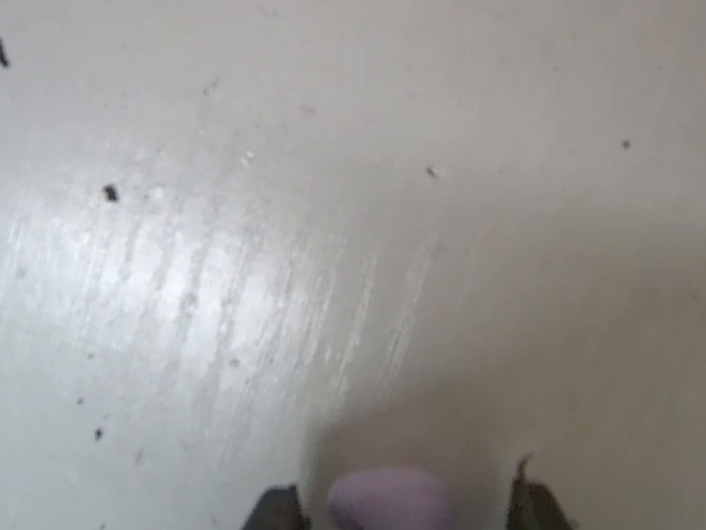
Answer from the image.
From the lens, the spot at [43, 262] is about 10.5cm away.
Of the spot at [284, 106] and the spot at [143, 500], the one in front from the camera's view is the spot at [284, 106].
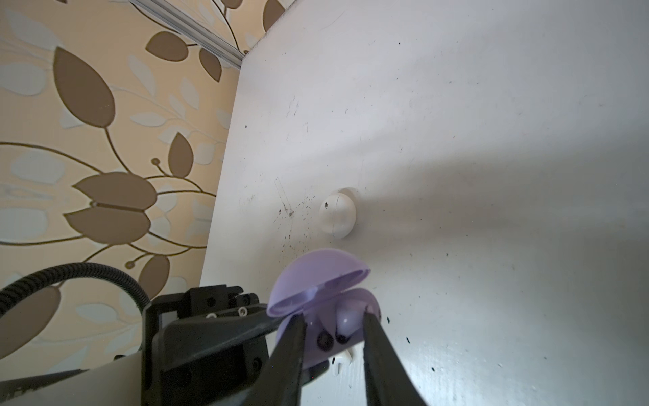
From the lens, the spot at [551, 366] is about 13.4cm away.
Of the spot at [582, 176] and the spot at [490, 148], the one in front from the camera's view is the spot at [582, 176].
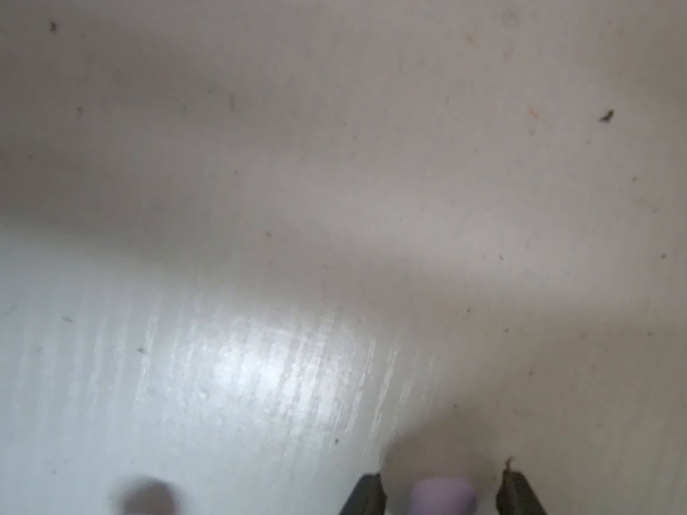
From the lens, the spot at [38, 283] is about 11.3cm away.
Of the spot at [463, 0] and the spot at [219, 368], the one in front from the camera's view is the spot at [463, 0].
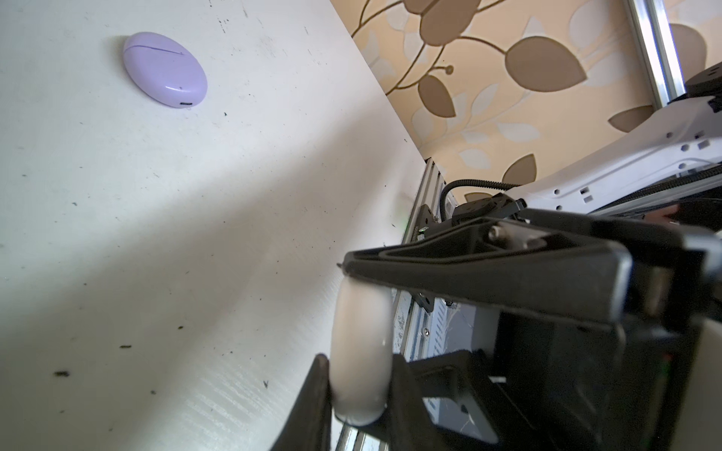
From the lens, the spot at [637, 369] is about 7.1cm away.
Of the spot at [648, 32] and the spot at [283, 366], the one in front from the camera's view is the spot at [283, 366].
